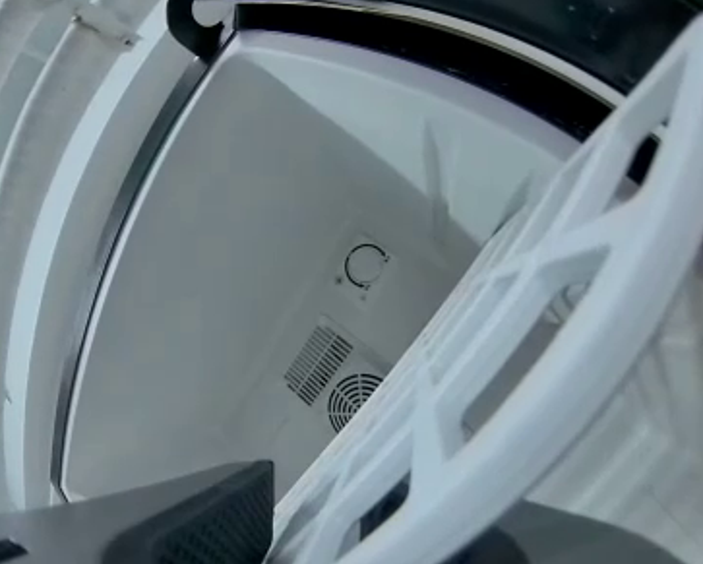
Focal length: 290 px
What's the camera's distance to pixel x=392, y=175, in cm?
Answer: 17.0 centimetres
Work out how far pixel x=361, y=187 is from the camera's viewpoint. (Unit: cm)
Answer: 24.1 centimetres
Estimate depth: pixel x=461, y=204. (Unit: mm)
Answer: 148 millimetres
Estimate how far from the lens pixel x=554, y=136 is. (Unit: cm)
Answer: 7.5 centimetres
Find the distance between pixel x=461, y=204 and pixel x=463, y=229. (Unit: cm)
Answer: 3.3 centimetres
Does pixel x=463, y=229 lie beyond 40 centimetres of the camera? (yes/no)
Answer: no
